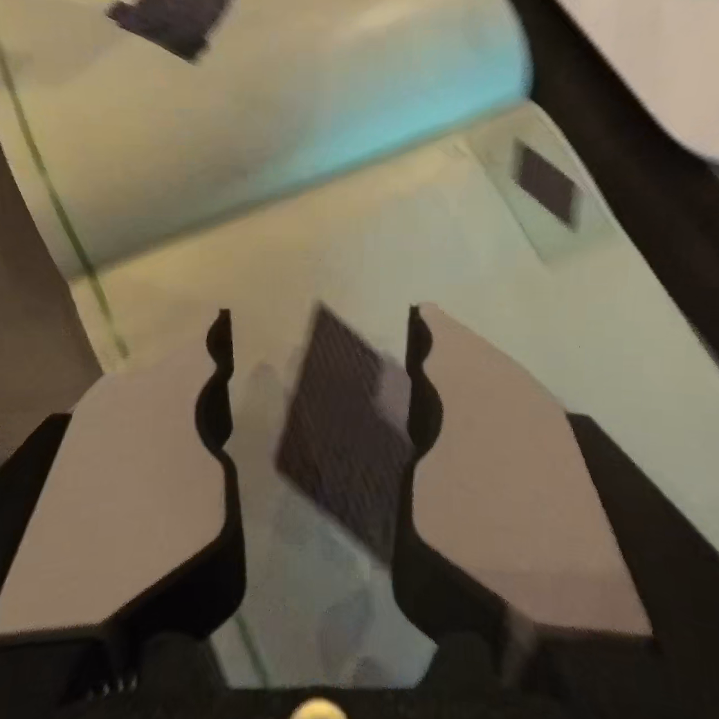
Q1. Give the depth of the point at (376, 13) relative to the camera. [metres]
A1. Maybe 0.190m.

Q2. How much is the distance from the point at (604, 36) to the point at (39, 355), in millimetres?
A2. They're about 242mm apart.

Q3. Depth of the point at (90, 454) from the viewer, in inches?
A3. It's about 3.2in away.

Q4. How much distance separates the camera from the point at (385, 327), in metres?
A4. Roughly 0.180m.

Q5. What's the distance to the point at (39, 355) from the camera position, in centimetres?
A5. Maybe 16.5cm.

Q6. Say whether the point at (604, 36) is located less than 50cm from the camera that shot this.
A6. yes

